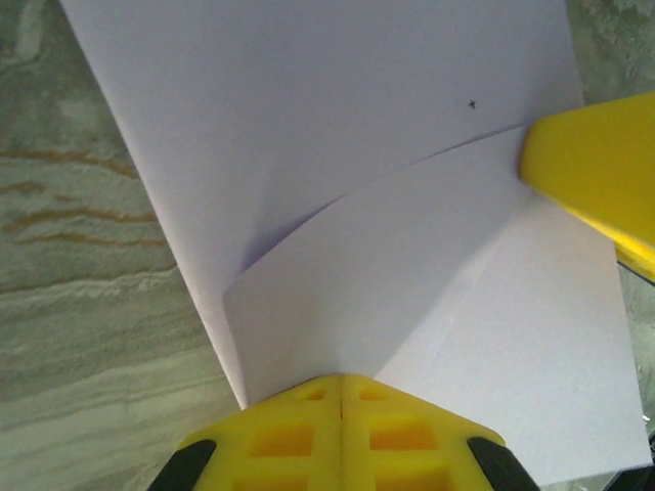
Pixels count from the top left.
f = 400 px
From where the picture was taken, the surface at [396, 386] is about 9.9cm away.
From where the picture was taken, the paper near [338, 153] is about 7.7cm away.
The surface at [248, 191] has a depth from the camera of 6.8cm.
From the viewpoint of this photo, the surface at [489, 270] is 10.5cm away.
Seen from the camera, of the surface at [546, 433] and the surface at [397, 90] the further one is the surface at [546, 433].
